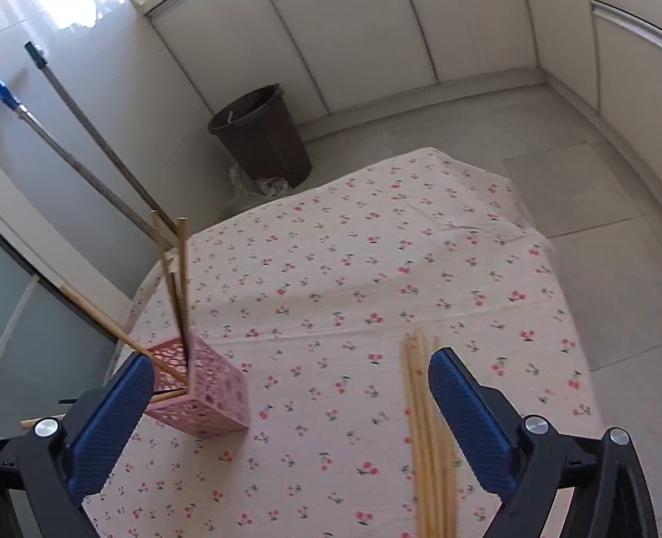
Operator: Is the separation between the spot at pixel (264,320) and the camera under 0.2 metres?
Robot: No.
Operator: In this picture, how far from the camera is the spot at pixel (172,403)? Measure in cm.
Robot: About 25.3 centimetres.
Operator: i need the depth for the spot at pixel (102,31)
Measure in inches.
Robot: About 25.0 inches.
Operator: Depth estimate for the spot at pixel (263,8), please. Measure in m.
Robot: About 0.831 metres.
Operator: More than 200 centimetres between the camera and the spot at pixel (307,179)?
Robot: No.
